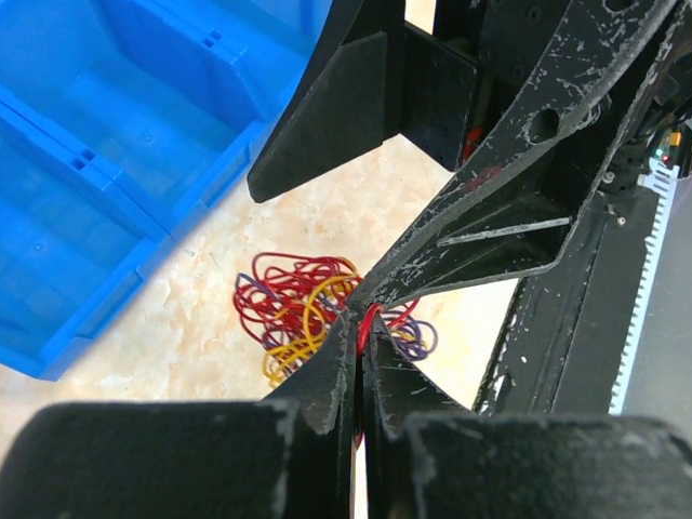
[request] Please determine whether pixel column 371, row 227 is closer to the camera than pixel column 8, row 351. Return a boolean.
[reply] False
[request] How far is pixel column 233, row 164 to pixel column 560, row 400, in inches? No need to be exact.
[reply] ~15 inches
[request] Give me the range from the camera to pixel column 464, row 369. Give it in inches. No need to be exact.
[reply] ~18 inches
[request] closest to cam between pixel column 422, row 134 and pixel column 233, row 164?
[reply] Pixel column 422, row 134
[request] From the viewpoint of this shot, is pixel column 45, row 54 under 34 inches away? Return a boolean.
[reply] True
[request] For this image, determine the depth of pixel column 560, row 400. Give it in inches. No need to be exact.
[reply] ~17 inches
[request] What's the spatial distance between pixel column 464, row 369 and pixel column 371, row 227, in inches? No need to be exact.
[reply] ~7 inches
